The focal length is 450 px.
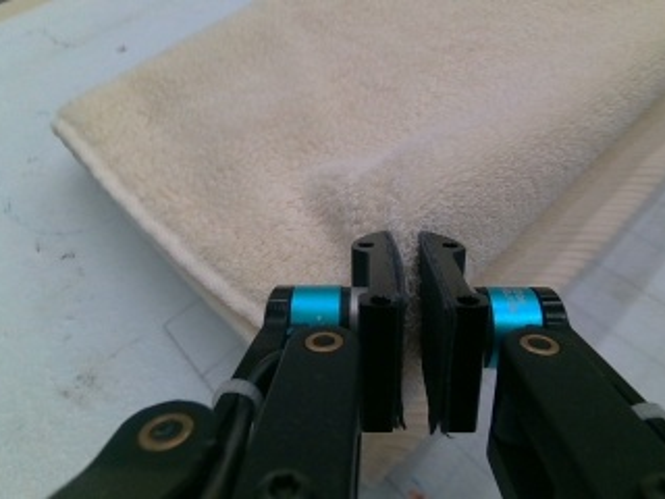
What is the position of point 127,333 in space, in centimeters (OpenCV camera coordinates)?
(-6.8, 2.8, 15.3)

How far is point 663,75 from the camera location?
171mm

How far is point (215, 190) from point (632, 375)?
150 mm

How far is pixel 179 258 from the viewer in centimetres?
14.7

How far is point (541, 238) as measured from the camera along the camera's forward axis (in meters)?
0.144

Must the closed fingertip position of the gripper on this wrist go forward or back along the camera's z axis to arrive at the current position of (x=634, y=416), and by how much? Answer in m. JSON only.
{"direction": "back", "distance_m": 0.060}

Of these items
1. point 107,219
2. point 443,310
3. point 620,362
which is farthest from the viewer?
point 107,219

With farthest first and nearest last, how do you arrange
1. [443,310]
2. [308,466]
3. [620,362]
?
[620,362]
[443,310]
[308,466]

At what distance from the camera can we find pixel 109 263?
17.2 centimetres

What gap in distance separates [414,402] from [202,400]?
0.070 meters

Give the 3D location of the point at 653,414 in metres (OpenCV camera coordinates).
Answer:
(0.043, 0.022, 0.058)

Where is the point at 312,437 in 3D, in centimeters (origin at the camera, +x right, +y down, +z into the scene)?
(-0.2, 2.2, 5.3)

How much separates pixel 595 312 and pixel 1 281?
20.8 cm

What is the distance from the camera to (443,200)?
0.410 ft

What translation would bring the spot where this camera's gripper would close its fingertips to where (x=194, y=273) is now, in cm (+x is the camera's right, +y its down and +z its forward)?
(-5.9, 0.0, 2.8)

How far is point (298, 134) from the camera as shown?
0.184 meters

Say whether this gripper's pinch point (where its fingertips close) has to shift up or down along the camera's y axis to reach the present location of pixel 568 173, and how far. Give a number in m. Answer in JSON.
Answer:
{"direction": "up", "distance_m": 0.034}

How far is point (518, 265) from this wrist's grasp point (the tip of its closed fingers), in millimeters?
47

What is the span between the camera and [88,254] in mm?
175

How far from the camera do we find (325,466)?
49mm

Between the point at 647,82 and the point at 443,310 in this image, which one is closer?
the point at 443,310

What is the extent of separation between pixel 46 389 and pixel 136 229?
63 millimetres

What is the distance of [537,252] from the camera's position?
0.140 metres

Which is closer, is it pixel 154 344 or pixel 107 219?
pixel 154 344

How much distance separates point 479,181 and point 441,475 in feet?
0.268

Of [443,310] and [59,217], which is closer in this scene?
[443,310]

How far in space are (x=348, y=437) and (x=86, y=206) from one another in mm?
176
